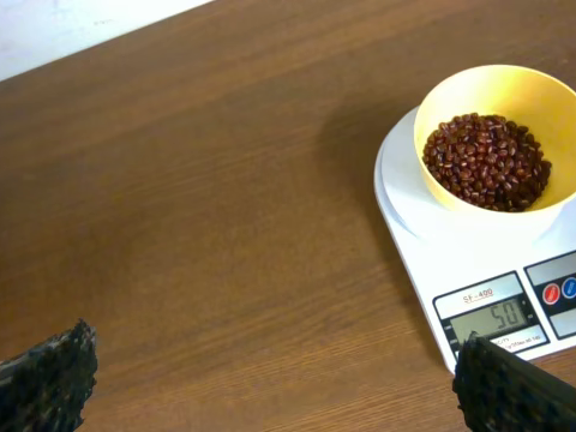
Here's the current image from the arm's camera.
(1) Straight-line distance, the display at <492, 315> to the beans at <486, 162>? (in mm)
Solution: approx. 116 millimetres
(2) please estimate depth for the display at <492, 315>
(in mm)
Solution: approx. 293 millimetres
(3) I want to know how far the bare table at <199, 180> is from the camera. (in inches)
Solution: approx. 15.7 inches
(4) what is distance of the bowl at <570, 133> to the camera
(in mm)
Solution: approx. 281 millimetres
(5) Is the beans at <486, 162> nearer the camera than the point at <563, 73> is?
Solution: yes
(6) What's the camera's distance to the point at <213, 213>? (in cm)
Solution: approx. 38.3 centimetres
